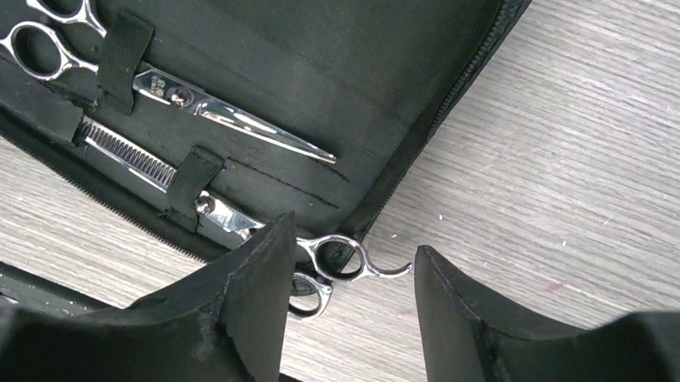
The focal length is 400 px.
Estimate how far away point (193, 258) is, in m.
0.210
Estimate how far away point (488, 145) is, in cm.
16.7
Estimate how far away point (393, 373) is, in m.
0.217
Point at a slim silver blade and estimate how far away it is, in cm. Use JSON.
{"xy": [122, 151], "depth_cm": 18.5}
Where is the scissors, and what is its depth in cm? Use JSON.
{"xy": [162, 87], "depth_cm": 16.8}
